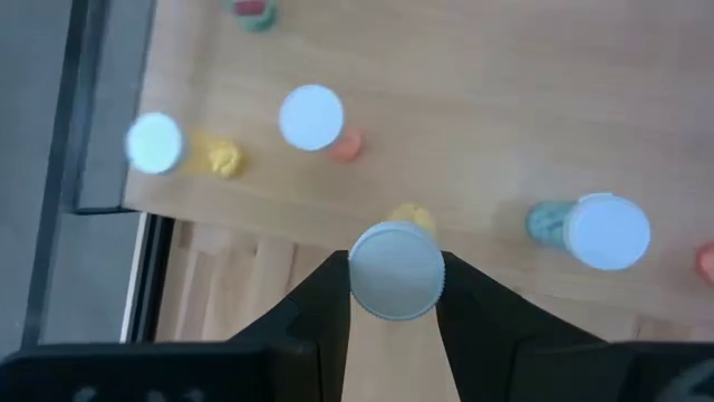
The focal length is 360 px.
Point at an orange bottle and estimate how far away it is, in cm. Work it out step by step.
Position in the image: (316, 121)
Endpoints: (313, 151), (333, 90)
Size in the image = sqrt((333 - 313)^2 + (151 - 90)^2) = 64 px
True size: about 2.5 cm
Depth = focal length * true size / size in the image = 360 * 2.5 / 64 = 14.1 cm
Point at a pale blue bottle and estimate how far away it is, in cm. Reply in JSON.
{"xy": [590, 228], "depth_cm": 12.6}
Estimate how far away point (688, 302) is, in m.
0.175
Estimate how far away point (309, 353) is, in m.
0.057
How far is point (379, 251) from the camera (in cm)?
9.5
